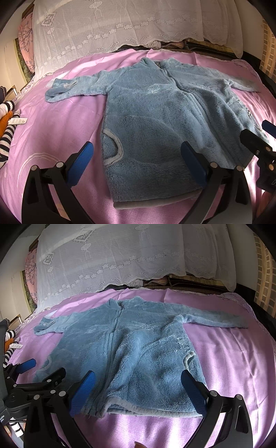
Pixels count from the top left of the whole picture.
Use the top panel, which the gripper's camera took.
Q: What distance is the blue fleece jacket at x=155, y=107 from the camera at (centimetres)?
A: The depth is 19.1 centimetres.
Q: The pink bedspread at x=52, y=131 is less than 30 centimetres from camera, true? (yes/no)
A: Yes
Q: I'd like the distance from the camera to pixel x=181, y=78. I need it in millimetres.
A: 281 millimetres or so.
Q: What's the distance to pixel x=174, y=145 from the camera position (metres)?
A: I'd say 0.126 metres.
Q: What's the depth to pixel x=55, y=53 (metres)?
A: I'd estimate 0.603 metres.
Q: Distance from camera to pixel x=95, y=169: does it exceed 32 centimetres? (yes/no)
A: No
